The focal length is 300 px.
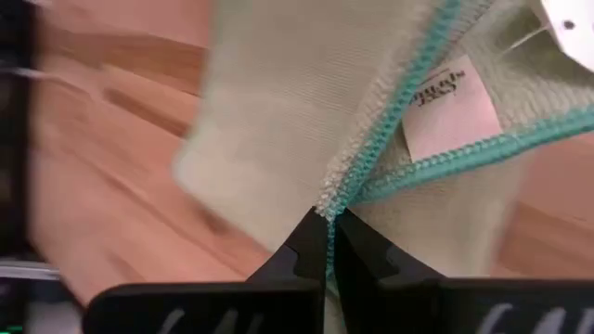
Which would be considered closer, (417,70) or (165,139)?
(417,70)

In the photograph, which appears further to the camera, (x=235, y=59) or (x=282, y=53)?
(x=235, y=59)

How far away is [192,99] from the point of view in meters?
0.281

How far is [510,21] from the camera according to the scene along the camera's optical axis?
0.149 metres

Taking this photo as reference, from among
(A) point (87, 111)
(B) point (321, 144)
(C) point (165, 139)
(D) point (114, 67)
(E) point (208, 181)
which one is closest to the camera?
(B) point (321, 144)

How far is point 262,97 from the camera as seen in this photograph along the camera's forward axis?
23.9 centimetres

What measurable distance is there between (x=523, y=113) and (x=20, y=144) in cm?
68.2

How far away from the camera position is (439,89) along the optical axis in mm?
165

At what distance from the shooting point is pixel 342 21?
0.198 meters

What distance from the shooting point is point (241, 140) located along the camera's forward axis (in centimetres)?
25.4

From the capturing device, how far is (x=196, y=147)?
0.284 m

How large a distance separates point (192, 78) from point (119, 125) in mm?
139

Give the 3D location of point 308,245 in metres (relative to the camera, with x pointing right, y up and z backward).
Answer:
(0.001, -0.019, -0.073)

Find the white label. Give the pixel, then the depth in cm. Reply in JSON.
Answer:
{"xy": [436, 105], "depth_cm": 16.5}

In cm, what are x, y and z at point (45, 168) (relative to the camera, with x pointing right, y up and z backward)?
(-41.6, -0.1, -47.8)

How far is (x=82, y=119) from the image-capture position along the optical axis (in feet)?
1.306

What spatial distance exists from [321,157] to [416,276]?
15.9cm

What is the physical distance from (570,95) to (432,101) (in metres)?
0.060
